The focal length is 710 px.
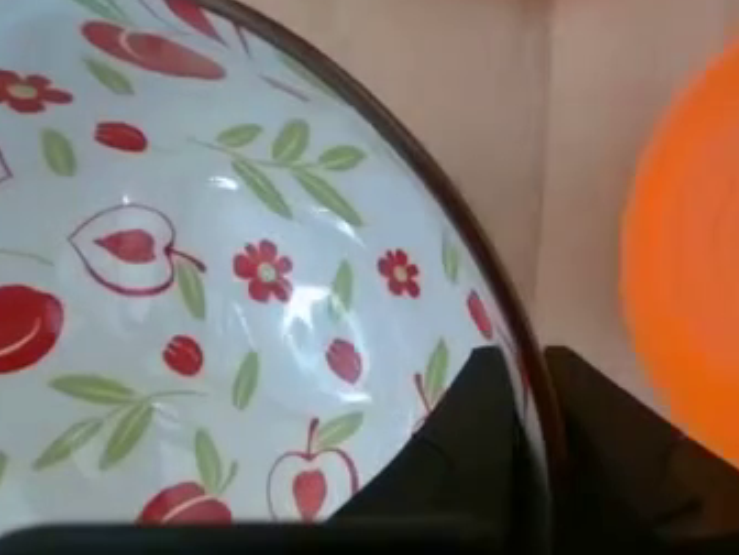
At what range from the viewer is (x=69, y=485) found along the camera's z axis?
0.505 ft

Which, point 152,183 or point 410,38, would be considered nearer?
point 152,183

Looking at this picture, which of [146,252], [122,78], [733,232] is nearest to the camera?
[122,78]

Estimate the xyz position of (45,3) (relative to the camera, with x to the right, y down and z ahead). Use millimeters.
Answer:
(-49, -42, 115)

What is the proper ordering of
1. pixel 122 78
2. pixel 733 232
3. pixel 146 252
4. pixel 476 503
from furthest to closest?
pixel 733 232
pixel 146 252
pixel 122 78
pixel 476 503

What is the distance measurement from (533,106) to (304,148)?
107mm

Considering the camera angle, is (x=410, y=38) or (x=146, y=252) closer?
(x=146, y=252)

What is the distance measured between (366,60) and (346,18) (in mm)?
14

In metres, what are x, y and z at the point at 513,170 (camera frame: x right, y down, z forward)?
(0.045, -0.033, 0.215)

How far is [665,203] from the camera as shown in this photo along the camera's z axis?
19.3 cm

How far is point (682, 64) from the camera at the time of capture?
19.9 centimetres

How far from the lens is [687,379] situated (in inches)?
7.09

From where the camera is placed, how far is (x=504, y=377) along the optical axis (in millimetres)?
90

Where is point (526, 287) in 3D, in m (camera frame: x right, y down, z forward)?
(0.050, 0.003, 0.220)

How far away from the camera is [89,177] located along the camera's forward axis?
0.472ft

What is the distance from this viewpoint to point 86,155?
14.1 cm

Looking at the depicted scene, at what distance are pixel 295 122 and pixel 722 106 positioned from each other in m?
0.123

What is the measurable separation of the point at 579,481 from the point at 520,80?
0.522 feet

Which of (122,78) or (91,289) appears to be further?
(91,289)

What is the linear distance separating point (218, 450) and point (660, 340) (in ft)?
0.382

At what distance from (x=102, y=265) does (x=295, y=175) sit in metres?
0.048

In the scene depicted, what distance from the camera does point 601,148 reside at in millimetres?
208

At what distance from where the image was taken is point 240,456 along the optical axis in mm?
152
